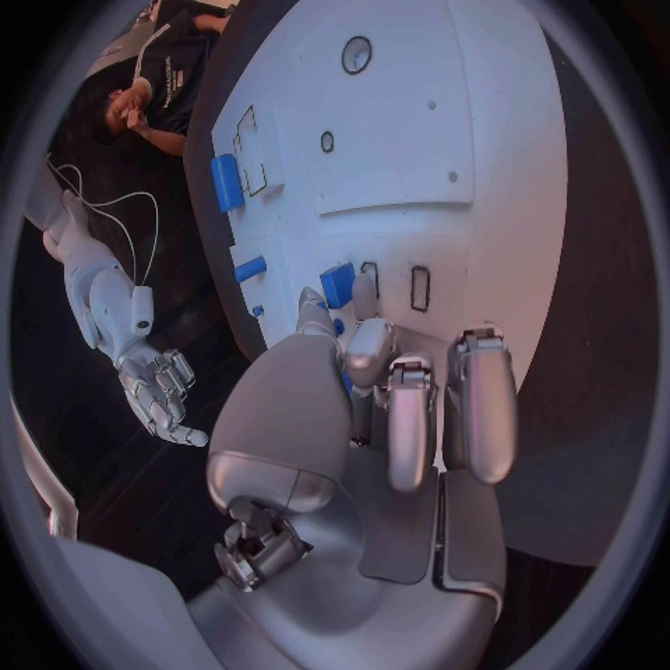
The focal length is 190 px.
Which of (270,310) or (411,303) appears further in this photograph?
(270,310)

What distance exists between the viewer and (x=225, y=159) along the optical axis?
6.67 inches

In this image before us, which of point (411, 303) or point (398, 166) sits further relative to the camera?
point (411, 303)

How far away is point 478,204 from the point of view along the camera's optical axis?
0.241 ft

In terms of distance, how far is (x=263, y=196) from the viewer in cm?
18.2

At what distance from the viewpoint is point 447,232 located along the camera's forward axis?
91 millimetres

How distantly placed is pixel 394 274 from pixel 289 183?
0.12 m

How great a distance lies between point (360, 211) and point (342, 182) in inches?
0.81

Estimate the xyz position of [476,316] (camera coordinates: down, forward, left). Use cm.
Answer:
(-0.9, 9.7, -8.4)

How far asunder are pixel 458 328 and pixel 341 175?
0.11 meters

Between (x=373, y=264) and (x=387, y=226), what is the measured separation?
0.073 feet

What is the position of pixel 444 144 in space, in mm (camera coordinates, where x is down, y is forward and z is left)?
(-75, 67, -52)

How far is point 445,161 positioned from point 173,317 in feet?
3.79

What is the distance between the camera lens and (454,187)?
0.241 feet

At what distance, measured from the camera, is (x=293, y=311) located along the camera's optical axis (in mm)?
231

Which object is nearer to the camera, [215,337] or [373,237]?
[373,237]

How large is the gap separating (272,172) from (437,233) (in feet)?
0.47

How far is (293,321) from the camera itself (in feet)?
0.78

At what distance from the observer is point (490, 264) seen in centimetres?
8.1

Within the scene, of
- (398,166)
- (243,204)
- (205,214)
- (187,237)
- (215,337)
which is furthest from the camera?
(215,337)

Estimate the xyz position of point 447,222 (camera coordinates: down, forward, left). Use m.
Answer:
(-0.050, 0.089, -0.060)

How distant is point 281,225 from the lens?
18.2 centimetres

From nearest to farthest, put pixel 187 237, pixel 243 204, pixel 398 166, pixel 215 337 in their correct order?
pixel 398 166 < pixel 243 204 < pixel 187 237 < pixel 215 337
